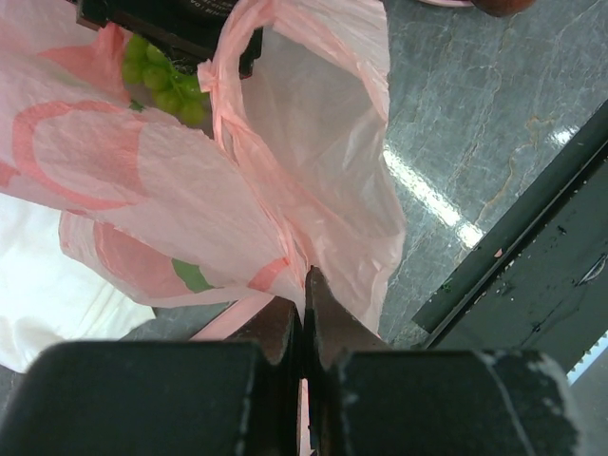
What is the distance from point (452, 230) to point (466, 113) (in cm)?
10.6

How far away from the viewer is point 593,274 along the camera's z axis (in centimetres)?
34.5

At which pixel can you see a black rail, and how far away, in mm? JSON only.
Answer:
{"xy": [532, 266], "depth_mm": 345}

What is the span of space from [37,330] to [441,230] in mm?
353

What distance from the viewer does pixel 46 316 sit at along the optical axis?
30.1cm

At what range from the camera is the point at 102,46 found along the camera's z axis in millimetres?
197

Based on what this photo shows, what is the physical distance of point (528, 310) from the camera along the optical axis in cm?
34.6

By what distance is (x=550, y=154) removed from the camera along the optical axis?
13.35 inches

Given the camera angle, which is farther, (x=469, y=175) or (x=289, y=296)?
(x=469, y=175)

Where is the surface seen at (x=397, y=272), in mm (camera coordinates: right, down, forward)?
(80, 39, 339)

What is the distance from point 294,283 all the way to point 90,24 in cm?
14.9

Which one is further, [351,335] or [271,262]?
[271,262]

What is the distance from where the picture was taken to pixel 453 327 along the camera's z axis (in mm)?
345

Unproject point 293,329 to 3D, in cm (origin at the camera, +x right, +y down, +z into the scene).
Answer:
(-0.4, 2.3, 8.6)

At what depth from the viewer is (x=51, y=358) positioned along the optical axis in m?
0.03

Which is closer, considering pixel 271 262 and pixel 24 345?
pixel 271 262

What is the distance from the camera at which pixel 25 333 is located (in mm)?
298

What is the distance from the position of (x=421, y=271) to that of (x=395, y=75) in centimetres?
17.6
